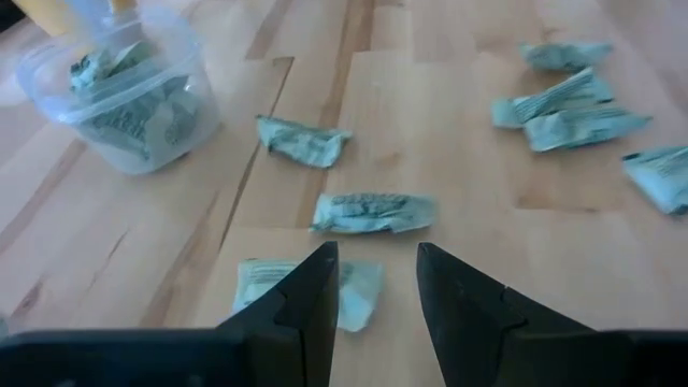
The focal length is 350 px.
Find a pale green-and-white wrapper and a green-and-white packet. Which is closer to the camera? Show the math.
Pale green-and-white wrapper: pixel (312, 145), depth ~ 18.4 cm
Green-and-white packet: pixel (656, 167), depth ~ 14.5 cm
Comparison: 14.5 < 18.4
Answer: green-and-white packet
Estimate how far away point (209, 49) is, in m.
0.288
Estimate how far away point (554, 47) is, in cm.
20.2
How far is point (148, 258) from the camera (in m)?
0.161
